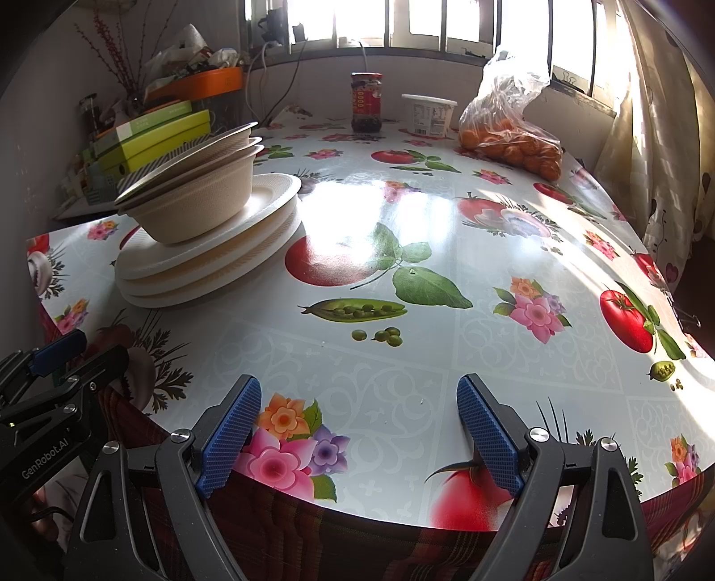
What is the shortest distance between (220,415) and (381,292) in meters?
0.11

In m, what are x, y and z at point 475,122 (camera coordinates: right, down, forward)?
(0.212, -0.323, 0.381)

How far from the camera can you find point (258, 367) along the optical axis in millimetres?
128

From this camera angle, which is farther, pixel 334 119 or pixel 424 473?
pixel 334 119

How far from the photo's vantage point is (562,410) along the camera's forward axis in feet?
0.34

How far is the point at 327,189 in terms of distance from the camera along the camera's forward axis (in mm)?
271

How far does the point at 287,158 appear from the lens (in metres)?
0.36

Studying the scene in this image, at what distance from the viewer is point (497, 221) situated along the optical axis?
0.754 feet

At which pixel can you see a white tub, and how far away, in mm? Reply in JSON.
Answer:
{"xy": [428, 114], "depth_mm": 438}

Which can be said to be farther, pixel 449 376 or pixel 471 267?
pixel 471 267

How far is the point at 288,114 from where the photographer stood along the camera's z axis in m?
0.61

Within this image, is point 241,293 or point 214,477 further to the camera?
point 241,293

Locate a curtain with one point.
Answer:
[661,134]

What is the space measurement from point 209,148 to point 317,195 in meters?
0.14

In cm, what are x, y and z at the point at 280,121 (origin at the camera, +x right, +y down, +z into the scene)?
(-20.5, -48.9, 60.2)

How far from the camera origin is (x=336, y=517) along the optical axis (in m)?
0.08

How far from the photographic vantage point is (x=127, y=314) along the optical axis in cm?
15.4

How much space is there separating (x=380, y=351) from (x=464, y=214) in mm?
173

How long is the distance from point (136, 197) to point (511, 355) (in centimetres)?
23.9
